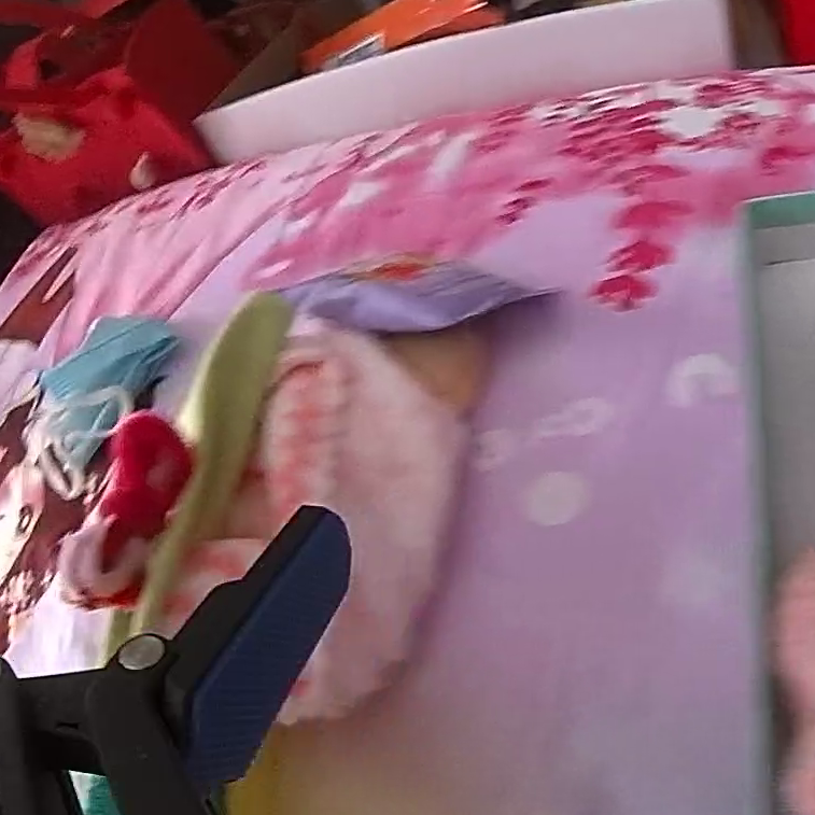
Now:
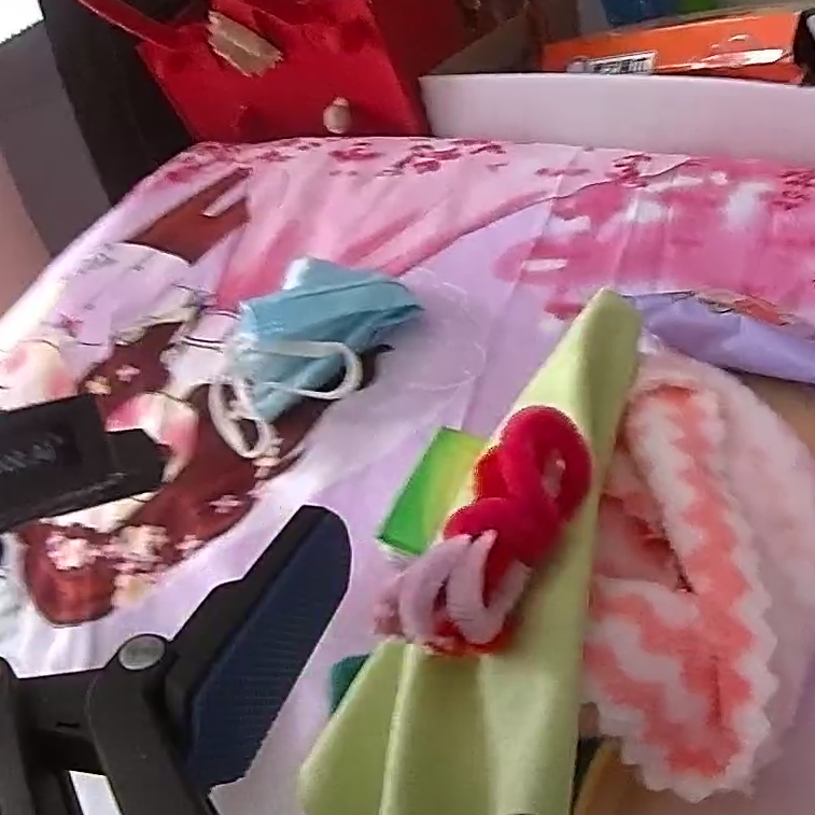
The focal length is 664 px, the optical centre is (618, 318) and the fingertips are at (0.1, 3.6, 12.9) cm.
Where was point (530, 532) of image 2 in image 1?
[140, 515]
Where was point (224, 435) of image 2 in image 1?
[54, 485]
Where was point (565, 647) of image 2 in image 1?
[153, 596]
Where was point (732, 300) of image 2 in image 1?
[375, 267]
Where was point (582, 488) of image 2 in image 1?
[185, 474]
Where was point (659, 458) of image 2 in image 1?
[273, 431]
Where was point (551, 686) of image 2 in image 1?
[141, 625]
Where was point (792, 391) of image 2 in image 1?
[430, 339]
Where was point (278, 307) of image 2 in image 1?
[64, 370]
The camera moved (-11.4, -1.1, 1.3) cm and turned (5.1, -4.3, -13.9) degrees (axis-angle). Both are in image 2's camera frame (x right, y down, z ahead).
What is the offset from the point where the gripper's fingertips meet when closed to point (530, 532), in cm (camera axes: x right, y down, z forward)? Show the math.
In image 1: (140, 515)
Lens distortion: too large to triangulate
Estimated depth ≈ 13.2 cm
Right of the camera ≈ -1.8 cm
Down from the camera ≈ 4.4 cm
Offset = (right, down, depth) - fingertips = (-1.8, 4.4, 13.2) - (0.1, 3.6, 12.9) = (-1.9, 0.8, 0.3) cm
Between the fingers? yes
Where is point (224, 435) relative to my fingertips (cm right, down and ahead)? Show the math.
In image 1: (54, 485)
Lens distortion: too large to triangulate
Estimated depth ≈ 22.9 cm
Right of the camera ≈ -15.8 cm
Down from the camera ≈ 4.7 cm
Offset = (right, down, depth) - fingertips = (-15.8, 4.7, 22.9) - (0.1, 3.6, 12.9) = (-15.9, 1.1, 10.0) cm
Between the fingers? no
